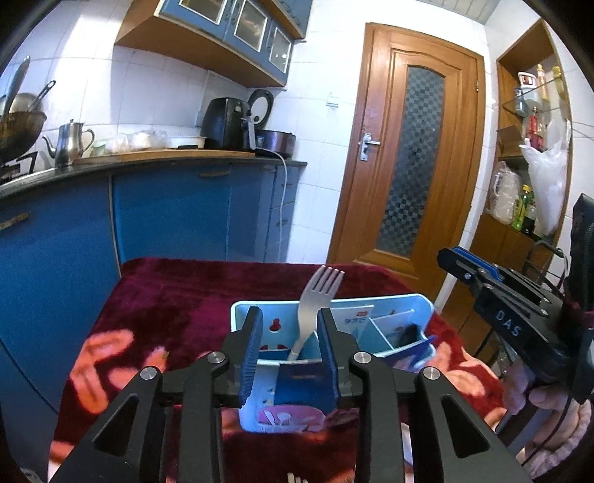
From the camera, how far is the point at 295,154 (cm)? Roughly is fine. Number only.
143
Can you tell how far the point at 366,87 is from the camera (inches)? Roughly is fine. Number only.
43
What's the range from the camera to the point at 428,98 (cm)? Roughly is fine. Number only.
98
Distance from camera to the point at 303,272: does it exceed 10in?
Yes
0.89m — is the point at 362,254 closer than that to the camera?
No
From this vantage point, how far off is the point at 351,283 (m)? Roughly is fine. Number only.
0.45
